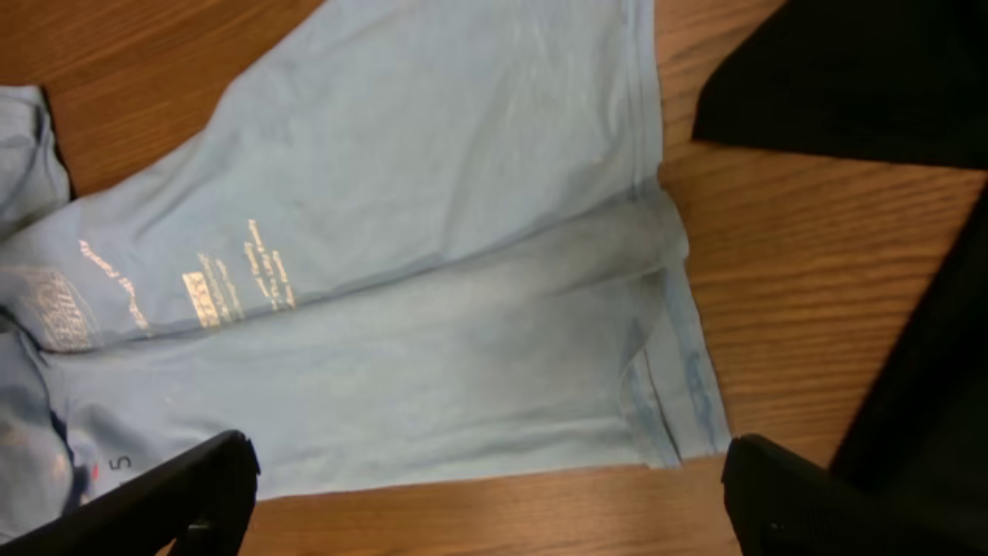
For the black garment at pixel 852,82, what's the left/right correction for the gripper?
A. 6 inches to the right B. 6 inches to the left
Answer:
A
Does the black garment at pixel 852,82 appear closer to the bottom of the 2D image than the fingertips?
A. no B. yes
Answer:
A
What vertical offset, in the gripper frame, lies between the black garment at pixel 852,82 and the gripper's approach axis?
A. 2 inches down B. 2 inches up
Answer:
B
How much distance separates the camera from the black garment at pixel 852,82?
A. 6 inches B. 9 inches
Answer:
B
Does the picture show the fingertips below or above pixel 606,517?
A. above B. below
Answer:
A
